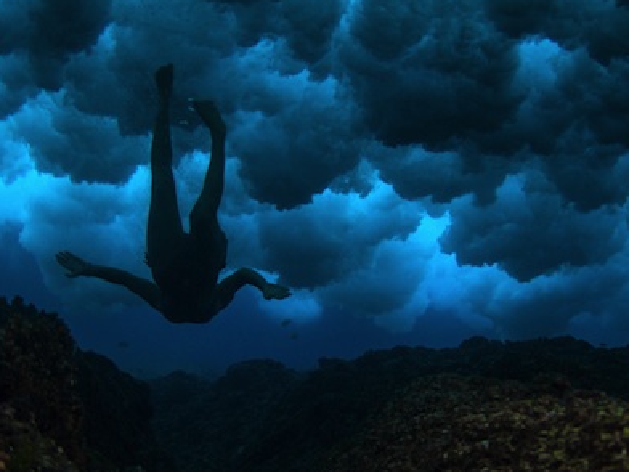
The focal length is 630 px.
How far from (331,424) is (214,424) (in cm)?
1478

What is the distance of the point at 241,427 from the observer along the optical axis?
32349 mm

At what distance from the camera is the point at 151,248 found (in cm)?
2363

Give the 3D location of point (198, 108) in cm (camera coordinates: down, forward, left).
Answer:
(-468, 2375, 422)

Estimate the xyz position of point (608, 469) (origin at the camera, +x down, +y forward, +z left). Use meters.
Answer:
(2.69, 6.85, -3.39)

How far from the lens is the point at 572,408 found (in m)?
10.1

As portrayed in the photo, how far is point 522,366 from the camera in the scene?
61.7ft

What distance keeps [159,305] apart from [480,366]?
490 inches

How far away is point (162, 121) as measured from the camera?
2392 cm

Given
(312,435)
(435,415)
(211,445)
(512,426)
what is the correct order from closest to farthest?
(512,426), (435,415), (312,435), (211,445)

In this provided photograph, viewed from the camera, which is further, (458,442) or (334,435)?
(334,435)

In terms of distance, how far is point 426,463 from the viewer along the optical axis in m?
10.4

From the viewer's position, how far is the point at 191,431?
34.1 m

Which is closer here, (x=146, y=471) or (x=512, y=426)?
(x=512, y=426)

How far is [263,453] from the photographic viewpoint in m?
23.1

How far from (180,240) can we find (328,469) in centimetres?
1161

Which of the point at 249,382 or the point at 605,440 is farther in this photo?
the point at 249,382

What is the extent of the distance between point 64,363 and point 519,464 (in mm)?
10394

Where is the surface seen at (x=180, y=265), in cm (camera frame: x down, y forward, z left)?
(111, 2345, 482)

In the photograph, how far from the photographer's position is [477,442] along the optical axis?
10.1 metres

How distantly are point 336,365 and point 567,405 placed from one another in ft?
61.2

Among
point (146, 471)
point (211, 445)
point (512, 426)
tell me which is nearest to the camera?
point (512, 426)

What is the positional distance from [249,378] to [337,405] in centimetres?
1922
